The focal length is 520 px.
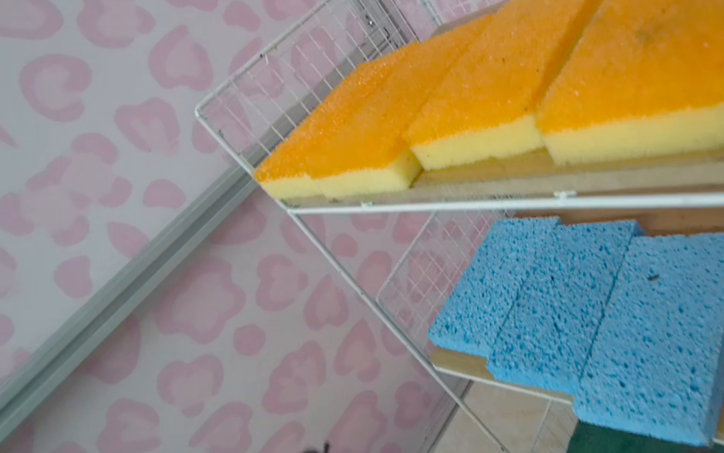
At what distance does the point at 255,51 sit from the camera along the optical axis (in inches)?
25.48

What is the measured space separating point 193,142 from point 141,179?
6.0 cm

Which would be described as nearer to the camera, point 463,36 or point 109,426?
point 463,36

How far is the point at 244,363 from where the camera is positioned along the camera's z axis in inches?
26.54

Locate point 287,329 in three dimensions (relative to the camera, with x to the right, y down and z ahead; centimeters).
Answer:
(-8.1, 11.5, 69.4)

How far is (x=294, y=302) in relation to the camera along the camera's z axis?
69.5 cm

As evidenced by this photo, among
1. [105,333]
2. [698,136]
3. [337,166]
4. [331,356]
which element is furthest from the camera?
[331,356]

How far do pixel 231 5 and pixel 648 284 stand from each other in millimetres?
538

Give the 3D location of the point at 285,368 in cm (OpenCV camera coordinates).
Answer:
(-8.2, 16.0, 69.6)

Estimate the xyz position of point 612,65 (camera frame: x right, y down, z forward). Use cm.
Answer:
(8.1, -4.9, 15.3)

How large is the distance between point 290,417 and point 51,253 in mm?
305

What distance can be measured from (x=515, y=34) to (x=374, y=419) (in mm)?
623

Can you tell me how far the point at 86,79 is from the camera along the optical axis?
0.58 m

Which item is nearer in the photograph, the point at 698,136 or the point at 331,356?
the point at 698,136

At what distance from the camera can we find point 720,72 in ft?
0.38

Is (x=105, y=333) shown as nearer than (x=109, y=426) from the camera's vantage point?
Yes

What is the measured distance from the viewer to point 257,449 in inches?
27.11

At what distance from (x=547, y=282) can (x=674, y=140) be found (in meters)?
0.24

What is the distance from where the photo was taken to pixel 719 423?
0.734ft

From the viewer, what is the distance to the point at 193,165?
0.63 m

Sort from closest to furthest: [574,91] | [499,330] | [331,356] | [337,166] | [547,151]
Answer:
1. [574,91]
2. [547,151]
3. [337,166]
4. [499,330]
5. [331,356]

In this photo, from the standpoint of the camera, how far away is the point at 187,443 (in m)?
0.65

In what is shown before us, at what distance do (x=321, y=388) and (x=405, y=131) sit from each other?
0.55 meters
